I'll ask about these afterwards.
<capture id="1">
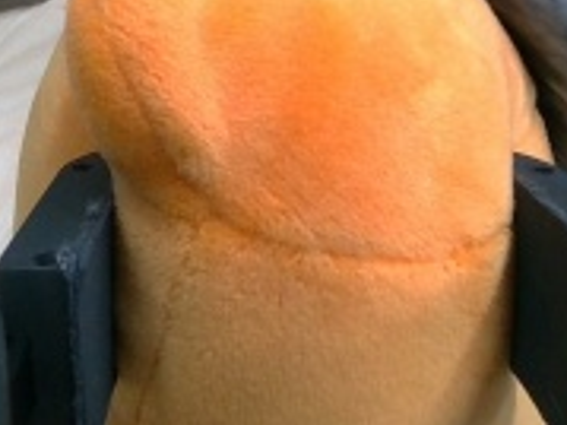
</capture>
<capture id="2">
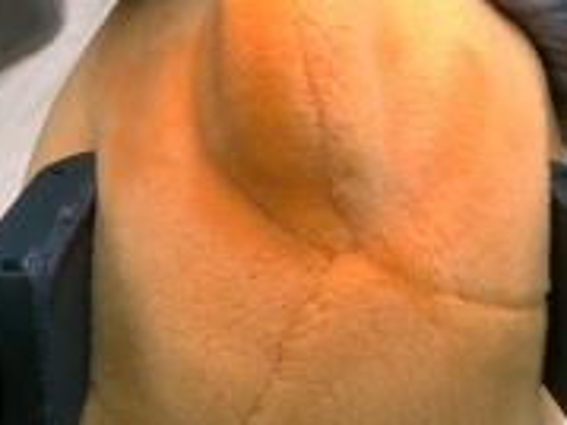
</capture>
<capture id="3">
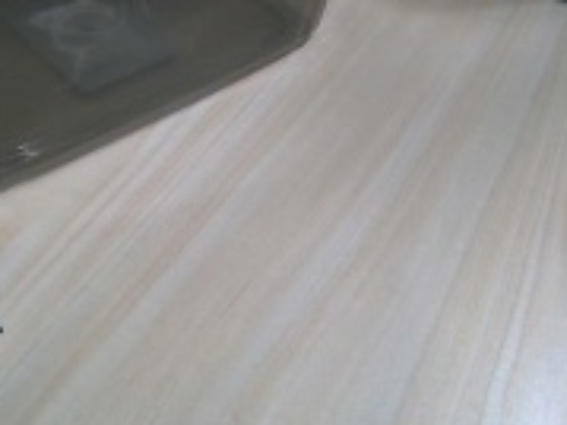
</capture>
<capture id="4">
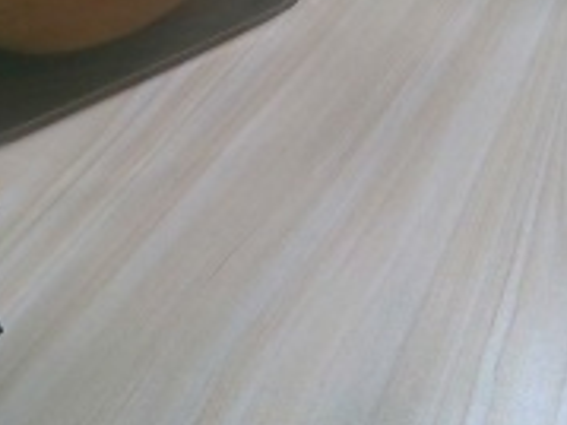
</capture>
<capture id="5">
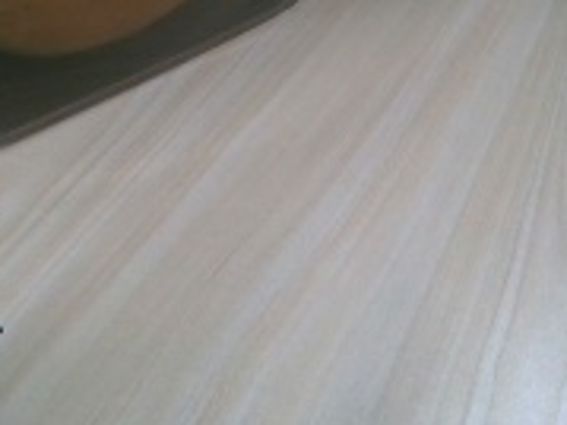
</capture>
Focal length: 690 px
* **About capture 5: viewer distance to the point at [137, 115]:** 24.9 cm
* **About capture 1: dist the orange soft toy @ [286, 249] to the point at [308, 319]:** 0.8 cm
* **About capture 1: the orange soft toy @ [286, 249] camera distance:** 7.5 cm
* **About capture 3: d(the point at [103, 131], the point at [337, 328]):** 11.1 cm
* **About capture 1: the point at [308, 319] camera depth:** 7.4 cm
